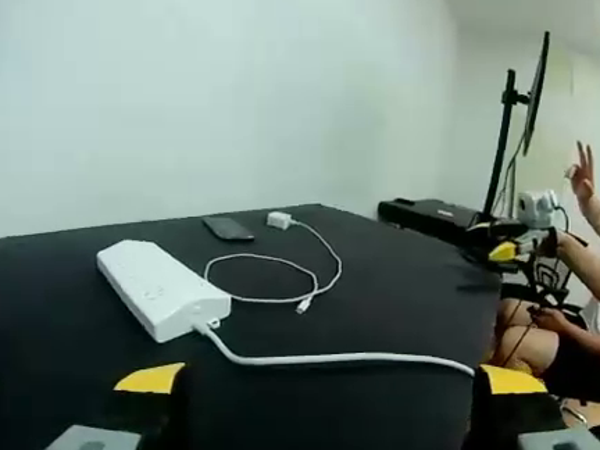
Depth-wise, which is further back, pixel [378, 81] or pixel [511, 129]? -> For pixel [378, 81] versus pixel [511, 129], the deeper object is pixel [511, 129].
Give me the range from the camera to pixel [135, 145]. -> From the lens, pixel [135, 145] is about 0.550 m away.
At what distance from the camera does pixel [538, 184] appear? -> From where the picture was taken, pixel [538, 184] is about 1.750 m away.
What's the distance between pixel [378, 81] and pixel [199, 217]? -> Pixel [378, 81] and pixel [199, 217] are 0.966 m apart.
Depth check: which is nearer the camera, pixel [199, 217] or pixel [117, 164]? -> Between pixel [199, 217] and pixel [117, 164], the one closer to the camera is pixel [117, 164].
